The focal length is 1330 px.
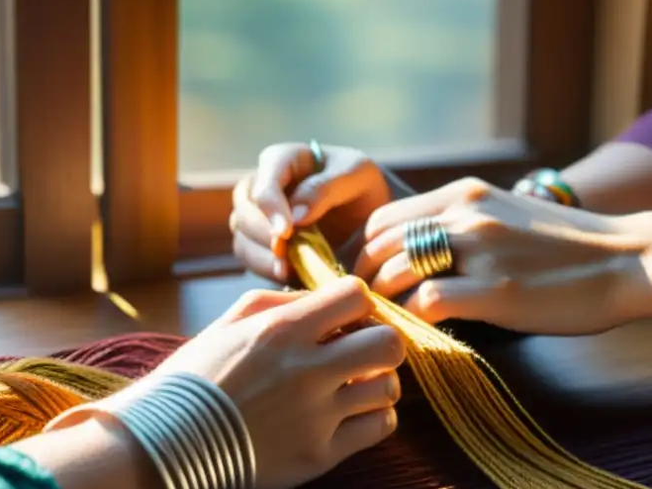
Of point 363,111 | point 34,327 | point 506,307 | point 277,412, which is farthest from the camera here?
point 363,111

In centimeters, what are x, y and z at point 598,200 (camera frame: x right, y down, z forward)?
(23, -4, 113)

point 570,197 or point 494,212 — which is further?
point 570,197

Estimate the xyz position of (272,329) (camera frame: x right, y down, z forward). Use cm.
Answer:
(-3, 5, 74)

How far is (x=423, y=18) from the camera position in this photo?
4.70ft

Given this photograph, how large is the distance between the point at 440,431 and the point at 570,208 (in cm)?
23

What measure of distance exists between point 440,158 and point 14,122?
0.47 m

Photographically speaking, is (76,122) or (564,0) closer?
(76,122)

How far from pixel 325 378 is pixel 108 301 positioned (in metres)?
0.46

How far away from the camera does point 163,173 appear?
1224mm

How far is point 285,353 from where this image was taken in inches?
28.8

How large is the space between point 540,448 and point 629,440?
67 mm

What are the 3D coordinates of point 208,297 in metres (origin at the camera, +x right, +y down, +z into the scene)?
(-0.10, 0.05, 1.17)

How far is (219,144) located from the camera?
1.31 meters

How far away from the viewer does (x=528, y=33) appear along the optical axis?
146cm

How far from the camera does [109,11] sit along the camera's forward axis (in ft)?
3.85

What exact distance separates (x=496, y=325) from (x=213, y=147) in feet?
1.52

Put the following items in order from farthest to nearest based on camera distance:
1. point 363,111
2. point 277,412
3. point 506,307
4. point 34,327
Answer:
point 363,111 > point 34,327 > point 506,307 > point 277,412

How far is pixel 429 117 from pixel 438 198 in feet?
1.71

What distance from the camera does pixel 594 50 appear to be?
1.49 m

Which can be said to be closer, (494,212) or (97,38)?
(494,212)

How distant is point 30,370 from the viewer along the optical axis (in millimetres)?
850

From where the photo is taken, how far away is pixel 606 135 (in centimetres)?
149
